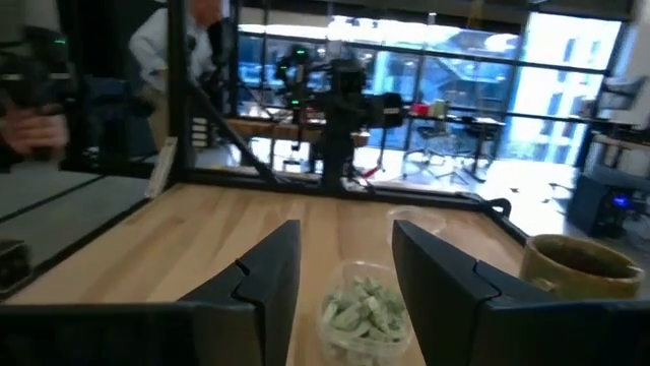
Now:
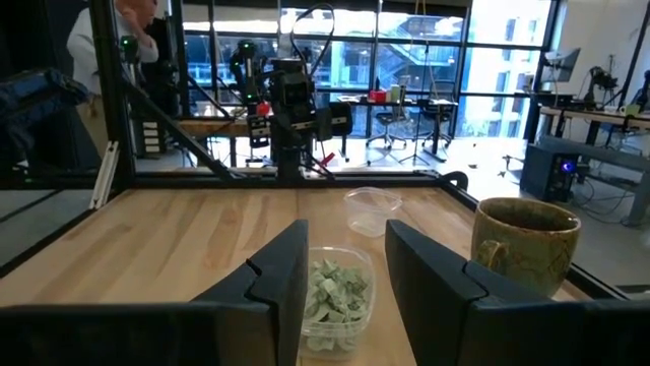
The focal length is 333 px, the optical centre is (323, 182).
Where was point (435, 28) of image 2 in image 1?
[485, 44]
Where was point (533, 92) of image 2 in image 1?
[589, 118]
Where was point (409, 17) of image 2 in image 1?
[460, 31]
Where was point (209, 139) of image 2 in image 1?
[252, 139]
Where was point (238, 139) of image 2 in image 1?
[277, 141]
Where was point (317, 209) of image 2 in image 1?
[357, 223]
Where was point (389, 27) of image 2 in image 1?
[438, 40]
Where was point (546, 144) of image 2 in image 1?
[599, 175]
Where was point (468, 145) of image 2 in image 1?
[511, 168]
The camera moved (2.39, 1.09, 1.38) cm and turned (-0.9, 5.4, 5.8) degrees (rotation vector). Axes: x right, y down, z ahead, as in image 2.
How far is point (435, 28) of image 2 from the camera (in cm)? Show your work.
In image 1: (485, 44)
Lens distortion: small
Without the rotation = (485, 44) rotated by (0.9, -5.4, -5.8) degrees = (434, 30)
Disparity in y = 30 - 28 = 2 px, too small to triangulate
Estimated depth ≈ 419.9 cm
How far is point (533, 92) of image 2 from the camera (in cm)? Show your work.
In image 1: (589, 118)
Lens distortion: small
Without the rotation = (589, 118) rotated by (0.9, -5.4, -5.8) degrees = (535, 94)
Disparity in x = 535 - 533 = 2 px, too small to triangulate
Estimated depth ≈ 403.5 cm
